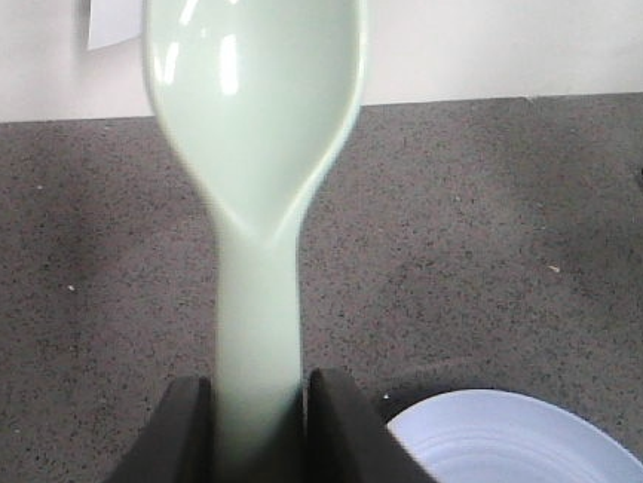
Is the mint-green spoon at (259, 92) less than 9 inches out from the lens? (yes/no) yes
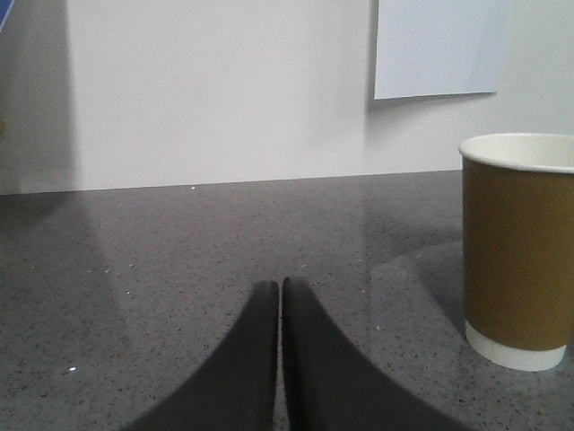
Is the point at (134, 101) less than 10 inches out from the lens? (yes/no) no
